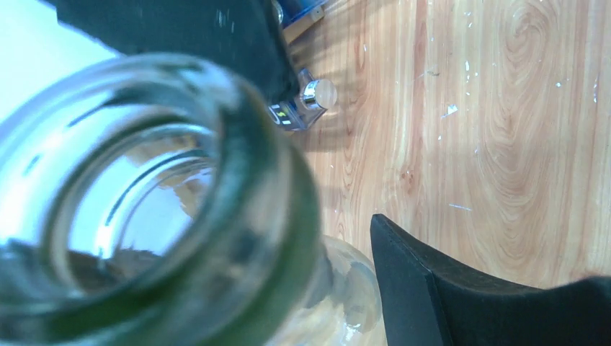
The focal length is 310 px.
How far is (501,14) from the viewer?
0.265 meters

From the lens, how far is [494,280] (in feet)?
0.239

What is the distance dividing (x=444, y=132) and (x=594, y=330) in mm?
296

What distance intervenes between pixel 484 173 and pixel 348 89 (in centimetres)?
22.0

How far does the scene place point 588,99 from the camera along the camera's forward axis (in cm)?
21.6

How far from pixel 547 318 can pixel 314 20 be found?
50.9cm

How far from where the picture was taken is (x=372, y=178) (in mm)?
387

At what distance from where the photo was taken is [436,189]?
0.313 metres

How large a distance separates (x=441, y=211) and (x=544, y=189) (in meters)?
0.091

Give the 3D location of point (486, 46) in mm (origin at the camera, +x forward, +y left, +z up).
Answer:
(275, -157, 116)

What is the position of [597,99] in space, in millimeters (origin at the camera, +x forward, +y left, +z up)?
(212, -197, 53)

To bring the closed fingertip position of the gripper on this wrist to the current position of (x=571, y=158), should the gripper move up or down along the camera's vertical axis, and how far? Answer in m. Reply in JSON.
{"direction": "up", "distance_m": 0.031}

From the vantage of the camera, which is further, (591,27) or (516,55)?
(516,55)

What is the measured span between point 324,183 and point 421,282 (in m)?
0.389

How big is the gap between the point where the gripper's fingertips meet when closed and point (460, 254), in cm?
20.6

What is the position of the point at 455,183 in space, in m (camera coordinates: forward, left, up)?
(0.297, -0.138, -0.007)

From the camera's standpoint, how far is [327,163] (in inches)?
18.24

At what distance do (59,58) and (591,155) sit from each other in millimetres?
706

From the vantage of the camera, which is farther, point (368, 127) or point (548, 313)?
point (368, 127)

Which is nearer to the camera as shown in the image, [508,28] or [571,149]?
[571,149]

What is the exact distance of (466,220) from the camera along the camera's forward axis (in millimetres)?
286

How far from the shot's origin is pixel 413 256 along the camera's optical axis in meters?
0.090

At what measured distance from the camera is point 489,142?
0.888 feet

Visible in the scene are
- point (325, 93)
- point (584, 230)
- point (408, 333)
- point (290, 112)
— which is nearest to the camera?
point (408, 333)

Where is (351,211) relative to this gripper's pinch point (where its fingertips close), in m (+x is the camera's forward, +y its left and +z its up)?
(0.266, -0.055, -0.029)

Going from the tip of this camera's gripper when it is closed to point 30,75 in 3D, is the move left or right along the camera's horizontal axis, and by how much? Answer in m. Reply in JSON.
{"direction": "left", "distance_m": 0.448}

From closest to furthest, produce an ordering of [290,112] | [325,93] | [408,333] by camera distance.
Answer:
[408,333] < [325,93] < [290,112]
